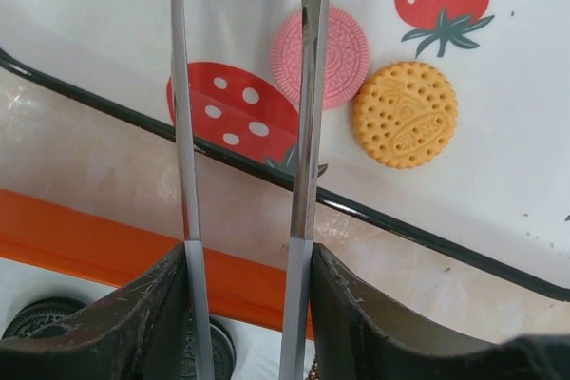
**Judging by the camera image, is 'the gripper is not to the left of the pink cookie at <347, 45>' false or true?**
False

**If the strawberry-printed tray at <535, 200> were slid straight up to the top edge of the photo, would it still be in the right half?**
Yes

